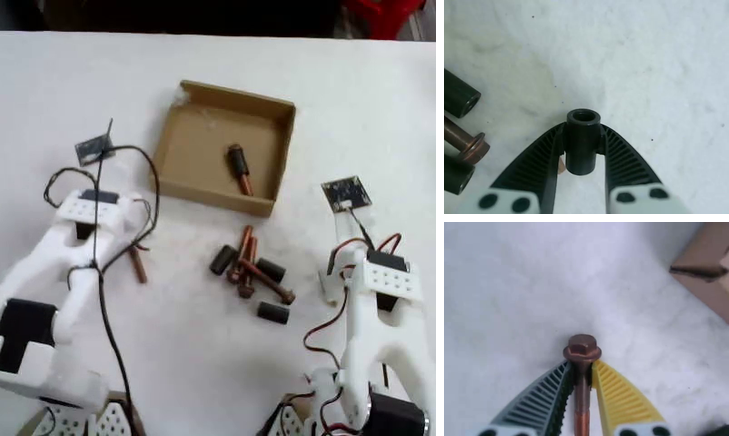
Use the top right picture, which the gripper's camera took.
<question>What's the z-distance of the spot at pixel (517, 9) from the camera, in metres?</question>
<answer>I'd estimate 0.120 metres.</answer>
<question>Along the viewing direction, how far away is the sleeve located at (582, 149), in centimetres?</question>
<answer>It's 11.6 centimetres away.</answer>
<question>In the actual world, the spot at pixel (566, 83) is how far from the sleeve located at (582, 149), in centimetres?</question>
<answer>4.3 centimetres</answer>
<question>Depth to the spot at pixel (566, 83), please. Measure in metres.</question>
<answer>Close to 0.130 metres.</answer>
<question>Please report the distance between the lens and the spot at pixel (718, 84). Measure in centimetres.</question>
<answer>13.7 centimetres from the camera.</answer>
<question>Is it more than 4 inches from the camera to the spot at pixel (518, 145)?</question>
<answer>yes</answer>
